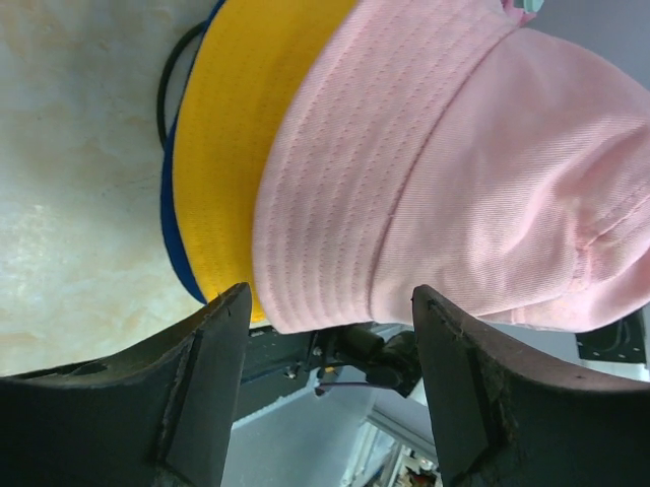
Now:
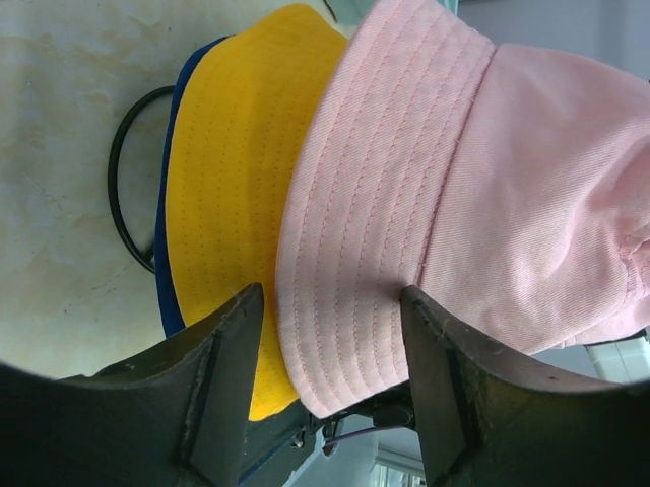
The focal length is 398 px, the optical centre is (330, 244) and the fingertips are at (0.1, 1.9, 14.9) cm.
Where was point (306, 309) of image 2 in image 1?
[279, 234]
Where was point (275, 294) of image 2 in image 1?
[254, 213]
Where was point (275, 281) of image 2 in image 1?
[257, 200]
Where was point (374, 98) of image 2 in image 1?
[376, 53]
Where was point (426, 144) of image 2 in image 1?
[415, 105]
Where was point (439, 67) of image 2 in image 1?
[445, 37]
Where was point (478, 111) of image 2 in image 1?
[472, 85]
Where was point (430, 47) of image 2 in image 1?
[441, 16]
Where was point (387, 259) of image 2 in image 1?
[359, 203]
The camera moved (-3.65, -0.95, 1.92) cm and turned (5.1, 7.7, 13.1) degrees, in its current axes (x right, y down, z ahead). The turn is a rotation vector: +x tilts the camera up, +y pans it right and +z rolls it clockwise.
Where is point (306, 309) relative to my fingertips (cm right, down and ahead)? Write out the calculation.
Same point in image 1: (279, 234)
Lens distortion: small
Corrected for the turn = (279, 234) rotated by (-5.1, -7.7, -13.1) degrees = (227, 288)
Parallax in x = 227 - 306 = -79 px
Pixels from centre = 227 - 330 = -103 px
Depth = (focal length * move right - pixels from centre * move ahead) / parallax = (398 * (-3.65) - (-103) * 1.92) / (-79) = (-1452.7 - (-197.76)) / (-79) = -1254.94 / (-79) = 15.9 cm
Right of the camera = (x - centre x) * depth / focal length = (306 - 330) * 15.9 / 398 = -1.0 cm
Down from the camera = (y - centre y) * depth / focal length = (309 - 244) * 15.9 / 398 = 2.6 cm
From the fingertips = (right, down, depth) - fingertips = (-1.0, 2.6, 15.9) - (0.1, 1.9, 14.9) = (-1.1, 0.7, 1.0) cm
If I closed now, would that point be between the fingertips? maybe
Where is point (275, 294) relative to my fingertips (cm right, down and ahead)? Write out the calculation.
Same point in image 1: (254, 213)
Lens distortion: small
Corrected for the turn = (254, 213) rotated by (-5.1, -7.7, -13.1) degrees = (196, 273)
Parallax in x = 196 - 275 = -79 px
Pixels from centre = 196 - 330 = -134 px
Depth = (focal length * move right - pixels from centre * move ahead) / parallax = (398 * (-3.65) - (-134) * 1.92) / (-79) = (-1452.7 - (-257.28)) / (-79) = -1195.42 / (-79) = 15.1 cm
Right of the camera = (x - centre x) * depth / focal length = (275 - 330) * 15.1 / 398 = -2.1 cm
Down from the camera = (y - centre y) * depth / focal length = (294 - 244) * 15.1 / 398 = 1.9 cm
From the fingertips = (right, down, depth) - fingertips = (-2.1, 1.9, 15.1) - (0.1, 1.9, 14.9) = (-2.2, 0.0, 0.2) cm
If I closed now, would that point be between the fingertips? maybe
